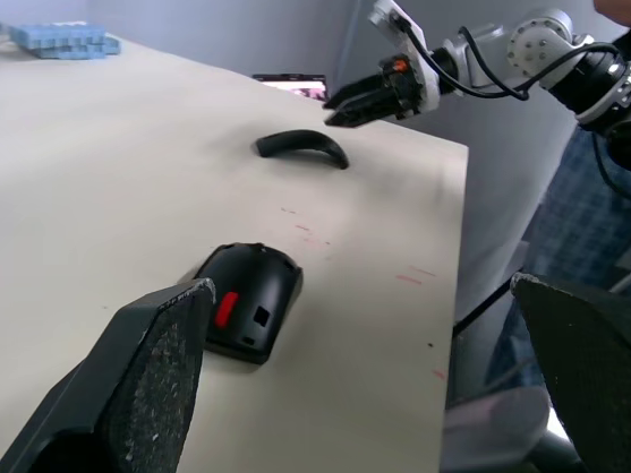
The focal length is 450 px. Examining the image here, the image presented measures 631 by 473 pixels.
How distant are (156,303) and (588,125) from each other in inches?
17.90

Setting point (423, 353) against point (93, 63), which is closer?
point (423, 353)

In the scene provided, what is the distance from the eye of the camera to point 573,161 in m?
0.805

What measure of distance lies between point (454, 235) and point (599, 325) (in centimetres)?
33.2

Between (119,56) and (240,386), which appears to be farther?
(119,56)

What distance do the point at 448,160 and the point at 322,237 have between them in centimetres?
34.0

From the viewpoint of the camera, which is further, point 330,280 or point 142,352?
point 330,280

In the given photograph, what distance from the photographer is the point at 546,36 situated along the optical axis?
389 millimetres

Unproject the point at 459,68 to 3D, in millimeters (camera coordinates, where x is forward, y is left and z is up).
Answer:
(427, -138, 162)

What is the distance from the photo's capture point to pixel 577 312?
0.078 meters

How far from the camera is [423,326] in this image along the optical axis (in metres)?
0.278

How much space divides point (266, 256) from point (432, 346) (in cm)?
11.3

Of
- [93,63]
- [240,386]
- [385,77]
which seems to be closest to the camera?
[240,386]

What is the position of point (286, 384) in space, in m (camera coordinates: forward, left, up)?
(0.217, 0.015, -0.073)

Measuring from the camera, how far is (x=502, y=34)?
1.358 ft

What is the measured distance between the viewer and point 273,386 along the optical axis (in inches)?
8.44

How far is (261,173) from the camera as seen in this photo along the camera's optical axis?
1.392 ft

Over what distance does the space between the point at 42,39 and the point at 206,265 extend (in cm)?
46.2

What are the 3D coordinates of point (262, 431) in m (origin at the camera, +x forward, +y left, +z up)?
(0.191, 0.023, -0.085)

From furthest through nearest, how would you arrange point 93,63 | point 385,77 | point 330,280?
point 93,63, point 385,77, point 330,280

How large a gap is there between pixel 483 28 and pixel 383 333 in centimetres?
33.1

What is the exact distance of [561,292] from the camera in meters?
0.083

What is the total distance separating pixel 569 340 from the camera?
0.264 feet
